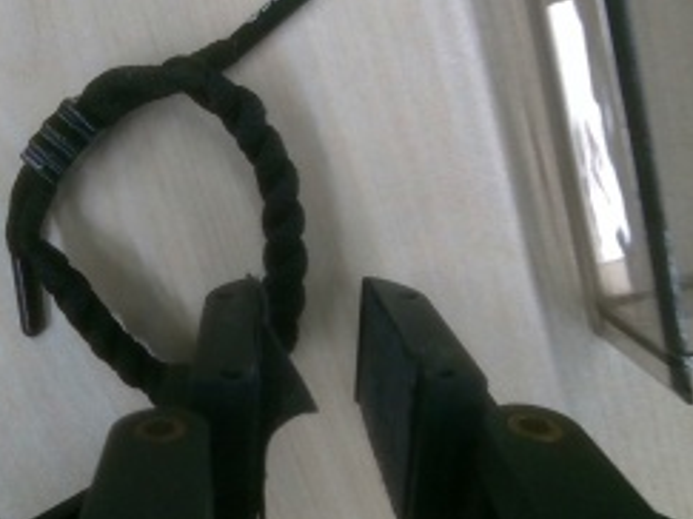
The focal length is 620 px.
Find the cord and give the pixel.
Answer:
(221, 104)

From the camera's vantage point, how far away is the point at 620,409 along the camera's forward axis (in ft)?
0.453

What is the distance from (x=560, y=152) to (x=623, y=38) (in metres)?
0.022

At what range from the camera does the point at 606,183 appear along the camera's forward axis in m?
0.127

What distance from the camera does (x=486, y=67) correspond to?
0.119 m

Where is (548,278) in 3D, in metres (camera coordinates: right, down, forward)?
(0.039, 0.004, 0.130)

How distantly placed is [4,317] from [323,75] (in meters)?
0.082

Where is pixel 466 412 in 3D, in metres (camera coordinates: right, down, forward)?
(0.014, 0.018, 0.074)

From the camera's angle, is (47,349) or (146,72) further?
(47,349)

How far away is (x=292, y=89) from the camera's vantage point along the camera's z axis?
0.384 ft

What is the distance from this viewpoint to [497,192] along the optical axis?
0.125 meters

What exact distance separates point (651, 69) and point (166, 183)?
9.2 cm

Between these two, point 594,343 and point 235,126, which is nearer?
point 235,126

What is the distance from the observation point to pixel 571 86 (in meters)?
0.122

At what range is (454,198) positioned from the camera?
124mm

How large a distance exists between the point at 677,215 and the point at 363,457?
0.257ft

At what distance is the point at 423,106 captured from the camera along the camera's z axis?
0.120 meters
